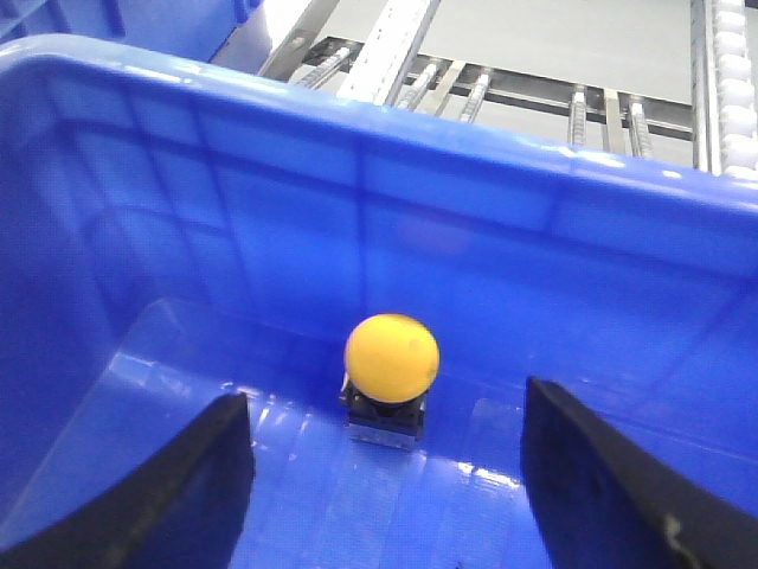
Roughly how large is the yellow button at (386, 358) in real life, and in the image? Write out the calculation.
Physical size ≈ 3.8 cm
Edge pixels: (345, 358), (438, 358)
Size in the image = 438 - 345 = 93 px
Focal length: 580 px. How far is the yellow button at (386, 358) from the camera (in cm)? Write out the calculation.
Distance from the camera = focal length * physical size / size in the image = 580 * 3.8 / 93 = 23.7 cm
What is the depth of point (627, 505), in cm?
7.3
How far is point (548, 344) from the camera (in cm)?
26.0
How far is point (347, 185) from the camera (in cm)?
21.8
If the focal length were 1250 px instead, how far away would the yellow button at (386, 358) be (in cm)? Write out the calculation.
Distance from the camera = focal length * physical size / size in the image = 1250 * 3.8 / 93 = 51.1 cm
